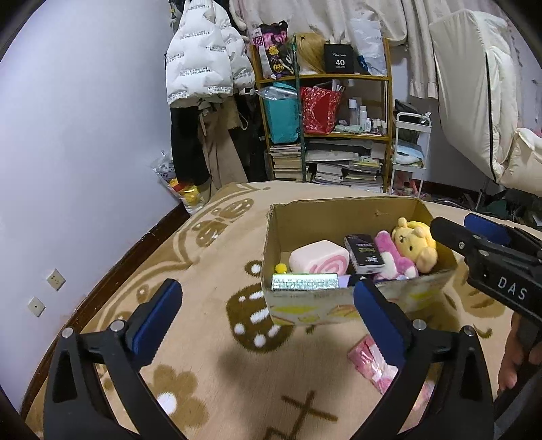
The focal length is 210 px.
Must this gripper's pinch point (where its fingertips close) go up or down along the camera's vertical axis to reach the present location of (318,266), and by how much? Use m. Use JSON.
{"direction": "down", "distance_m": 0.025}

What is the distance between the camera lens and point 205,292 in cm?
32.5

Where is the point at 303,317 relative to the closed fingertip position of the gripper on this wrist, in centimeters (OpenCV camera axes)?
(4.5, 8.8, 11.4)

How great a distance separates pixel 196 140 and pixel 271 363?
105.0 cm

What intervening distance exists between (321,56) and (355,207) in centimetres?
95.2

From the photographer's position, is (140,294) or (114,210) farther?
(114,210)

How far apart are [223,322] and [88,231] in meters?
0.988

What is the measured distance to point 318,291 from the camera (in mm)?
193

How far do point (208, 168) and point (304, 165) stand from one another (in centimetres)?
53.7

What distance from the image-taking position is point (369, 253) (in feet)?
0.899

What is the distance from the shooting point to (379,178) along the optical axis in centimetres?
106.3

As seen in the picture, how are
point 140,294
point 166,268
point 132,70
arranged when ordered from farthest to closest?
point 132,70 → point 166,268 → point 140,294

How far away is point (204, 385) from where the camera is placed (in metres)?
0.203

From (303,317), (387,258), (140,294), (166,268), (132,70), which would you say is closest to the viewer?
(303,317)

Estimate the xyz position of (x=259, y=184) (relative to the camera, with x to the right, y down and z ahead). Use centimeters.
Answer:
(-2.5, -11.4, 64.4)

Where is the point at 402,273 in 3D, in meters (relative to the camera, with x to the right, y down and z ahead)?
(0.186, 0.073, 0.238)

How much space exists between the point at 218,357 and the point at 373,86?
4.547ft

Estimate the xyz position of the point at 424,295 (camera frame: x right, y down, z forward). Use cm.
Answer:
(20.5, 9.7, 20.4)

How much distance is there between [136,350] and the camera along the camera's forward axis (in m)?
0.055

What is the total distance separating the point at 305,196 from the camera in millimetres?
541

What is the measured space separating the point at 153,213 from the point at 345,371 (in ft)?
4.146

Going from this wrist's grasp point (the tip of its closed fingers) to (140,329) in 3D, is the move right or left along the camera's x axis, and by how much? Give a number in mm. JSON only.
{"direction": "left", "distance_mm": 50}

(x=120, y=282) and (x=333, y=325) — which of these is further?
(x=120, y=282)

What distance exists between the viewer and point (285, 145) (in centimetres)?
107.4

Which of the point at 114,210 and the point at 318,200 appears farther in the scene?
the point at 114,210

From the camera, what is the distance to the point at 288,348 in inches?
9.58

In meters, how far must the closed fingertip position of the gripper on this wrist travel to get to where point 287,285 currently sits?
0.092
